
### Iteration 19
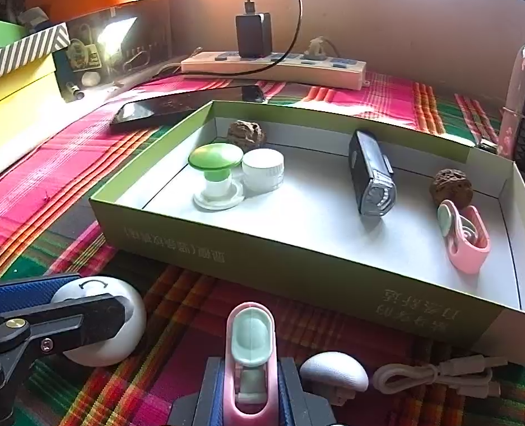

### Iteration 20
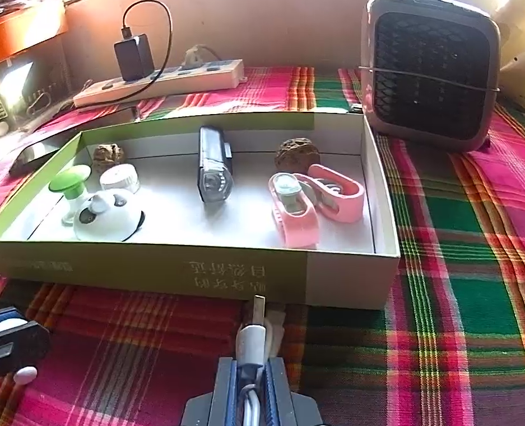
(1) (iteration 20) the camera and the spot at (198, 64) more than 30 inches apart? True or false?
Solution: false
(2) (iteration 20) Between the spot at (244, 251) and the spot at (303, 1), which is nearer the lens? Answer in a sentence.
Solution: Of the spot at (303, 1) and the spot at (244, 251), the camera is closer to the spot at (244, 251).
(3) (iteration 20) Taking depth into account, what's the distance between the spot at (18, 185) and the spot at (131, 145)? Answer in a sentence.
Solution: Measured point to point, the spot at (18, 185) and the spot at (131, 145) are 5.7 inches apart.
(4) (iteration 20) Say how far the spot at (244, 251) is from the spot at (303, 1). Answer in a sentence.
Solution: Measured in 3D, the distance from the spot at (244, 251) to the spot at (303, 1) is 19.9 inches.
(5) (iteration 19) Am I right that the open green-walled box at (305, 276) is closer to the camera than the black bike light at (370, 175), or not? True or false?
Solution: true
